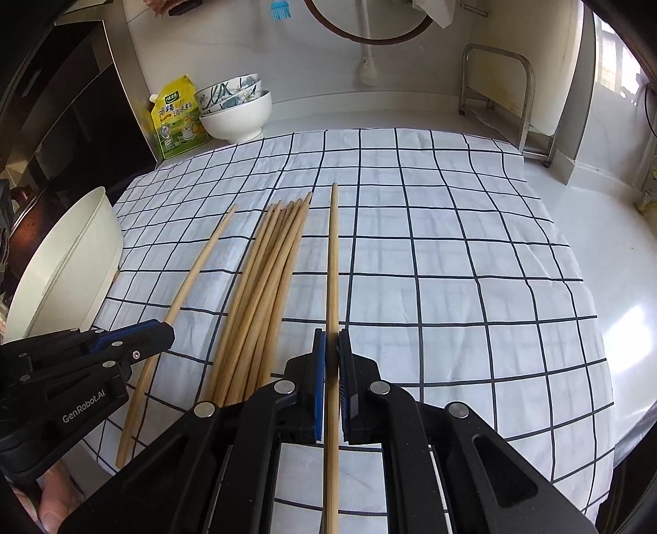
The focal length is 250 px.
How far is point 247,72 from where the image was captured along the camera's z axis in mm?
347

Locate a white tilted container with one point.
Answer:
(69, 263)

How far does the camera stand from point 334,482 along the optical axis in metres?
0.09

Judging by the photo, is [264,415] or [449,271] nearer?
[264,415]

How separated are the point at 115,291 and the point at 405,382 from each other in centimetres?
30.1

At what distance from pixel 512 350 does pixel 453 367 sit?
0.149 ft

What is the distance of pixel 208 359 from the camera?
0.506 feet

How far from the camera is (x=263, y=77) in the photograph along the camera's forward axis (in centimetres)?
35.9

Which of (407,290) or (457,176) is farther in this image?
(457,176)

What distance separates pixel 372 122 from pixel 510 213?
0.28 metres

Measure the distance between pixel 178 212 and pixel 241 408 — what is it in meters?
0.29

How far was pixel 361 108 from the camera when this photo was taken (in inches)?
16.15

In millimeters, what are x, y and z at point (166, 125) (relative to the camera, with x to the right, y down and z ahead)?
(-356, -336, 385)

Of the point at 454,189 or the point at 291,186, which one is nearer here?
the point at 454,189

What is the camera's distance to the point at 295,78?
0.37 m

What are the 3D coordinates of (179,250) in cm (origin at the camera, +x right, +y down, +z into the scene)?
(-15.5, -3.0, 22.6)

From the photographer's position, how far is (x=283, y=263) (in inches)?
7.23

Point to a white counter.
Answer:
(616,247)

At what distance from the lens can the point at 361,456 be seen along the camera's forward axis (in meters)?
0.11
